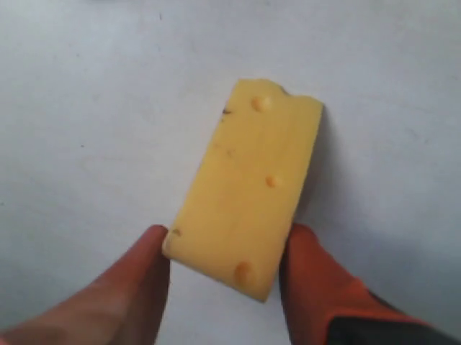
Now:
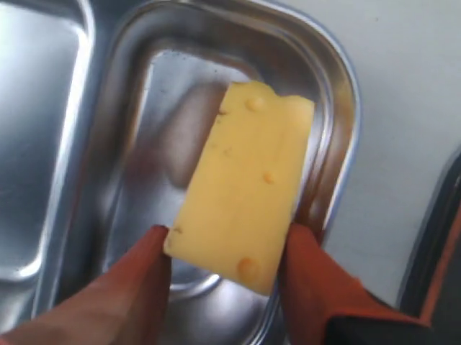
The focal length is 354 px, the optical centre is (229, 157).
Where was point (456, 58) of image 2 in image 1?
out of view
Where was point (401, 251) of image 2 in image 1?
out of view
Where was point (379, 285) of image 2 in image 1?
out of view
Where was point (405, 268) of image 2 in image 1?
out of view
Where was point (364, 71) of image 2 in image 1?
out of view
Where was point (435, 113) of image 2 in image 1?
out of view
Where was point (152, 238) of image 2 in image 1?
on the gripper
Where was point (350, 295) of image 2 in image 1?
on the gripper
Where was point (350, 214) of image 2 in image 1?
out of view
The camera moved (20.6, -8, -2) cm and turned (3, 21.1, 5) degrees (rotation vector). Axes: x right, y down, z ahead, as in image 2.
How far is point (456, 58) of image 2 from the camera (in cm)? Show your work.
Match in image 1: out of view, so can't triangulate
Depth by eye ≈ 18.8 cm
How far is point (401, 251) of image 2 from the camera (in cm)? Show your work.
Match in image 1: out of view, so can't triangulate
Depth by eye ≈ 20.8 cm
